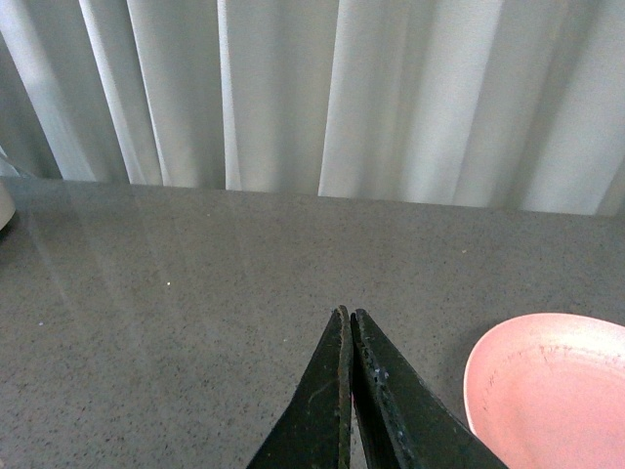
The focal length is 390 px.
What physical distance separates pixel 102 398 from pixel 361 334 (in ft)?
1.085

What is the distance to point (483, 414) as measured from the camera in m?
0.304

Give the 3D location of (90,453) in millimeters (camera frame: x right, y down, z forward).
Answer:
(-167, 161, 291)

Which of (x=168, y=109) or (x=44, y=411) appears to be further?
(x=168, y=109)

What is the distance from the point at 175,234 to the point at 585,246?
563mm

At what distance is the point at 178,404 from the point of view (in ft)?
1.069

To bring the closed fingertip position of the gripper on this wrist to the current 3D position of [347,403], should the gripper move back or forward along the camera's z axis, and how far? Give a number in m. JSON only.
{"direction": "back", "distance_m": 0.035}

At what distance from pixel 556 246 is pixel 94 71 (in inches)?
28.17

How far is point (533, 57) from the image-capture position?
1.576 feet

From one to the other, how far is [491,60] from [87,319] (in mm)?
557

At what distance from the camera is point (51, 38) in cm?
54.4

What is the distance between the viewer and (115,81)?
0.549 meters

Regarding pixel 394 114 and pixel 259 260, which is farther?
pixel 394 114

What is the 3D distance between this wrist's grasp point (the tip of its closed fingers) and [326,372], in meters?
0.029

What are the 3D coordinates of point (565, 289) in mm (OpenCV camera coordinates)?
(292, 57, 444)

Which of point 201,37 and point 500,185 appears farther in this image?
point 500,185

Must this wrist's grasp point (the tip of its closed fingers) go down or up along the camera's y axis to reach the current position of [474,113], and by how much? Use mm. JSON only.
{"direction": "up", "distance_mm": 189}

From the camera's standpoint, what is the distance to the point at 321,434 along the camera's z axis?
2.37 inches

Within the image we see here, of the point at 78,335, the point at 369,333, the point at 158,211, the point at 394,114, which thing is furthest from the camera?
the point at 158,211

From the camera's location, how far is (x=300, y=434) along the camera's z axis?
6.0cm

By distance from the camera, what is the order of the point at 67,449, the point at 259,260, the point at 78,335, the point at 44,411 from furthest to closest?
the point at 259,260 > the point at 78,335 > the point at 44,411 > the point at 67,449

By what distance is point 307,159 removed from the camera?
615 millimetres

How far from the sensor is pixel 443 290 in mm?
447

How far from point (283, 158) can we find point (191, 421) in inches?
16.08

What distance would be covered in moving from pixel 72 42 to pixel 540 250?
2.350 ft

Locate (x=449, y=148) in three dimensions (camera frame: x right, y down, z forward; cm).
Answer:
(19.4, -13.0, 54.7)

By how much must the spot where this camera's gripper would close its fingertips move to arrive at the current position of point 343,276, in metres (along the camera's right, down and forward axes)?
(0.029, 0.022, 0.370)
